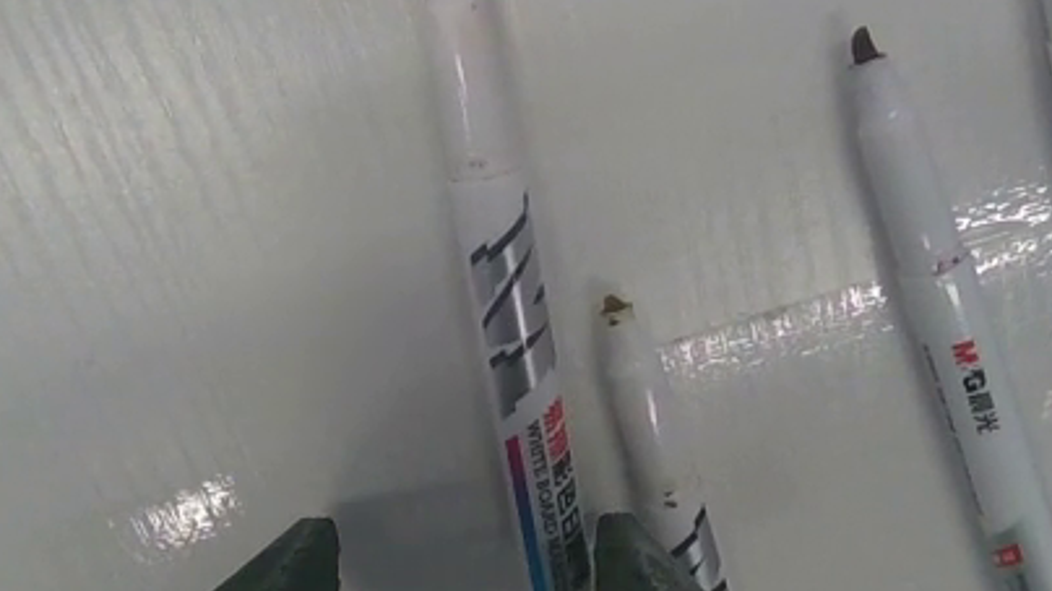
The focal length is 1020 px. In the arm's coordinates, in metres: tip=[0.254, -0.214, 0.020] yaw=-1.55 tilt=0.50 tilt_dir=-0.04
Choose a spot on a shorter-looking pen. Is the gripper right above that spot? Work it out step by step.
Shorter-looking pen: pixel (667, 493)
Where the gripper would land: (465, 521)
Gap right in the picture ≈ 0.029 m
Gap up in the picture ≈ 0.005 m
Picture right, in the arm's axes = (cos(yaw), sin(yaw)) = (cos(-1.55), sin(-1.55)) = (0.021, -1.000)
Picture up, in the arm's axes = (-sin(yaw), cos(yaw)) = (1.000, 0.021)
Move = gap right · picture right + gap up · picture up = 0.029 · (0.021, -1.000) + 0.005 · (1.000, 0.021) = (0.006, -0.029) m
Goal = tip + move = (0.254, -0.214) + (0.006, -0.029) = (0.260, -0.243) m
Length of the move = √(0.006² + (-0.029)²) = 0.030 m
Lined up (within 0.02 m)? 0.030 ≥ 0.02, so no
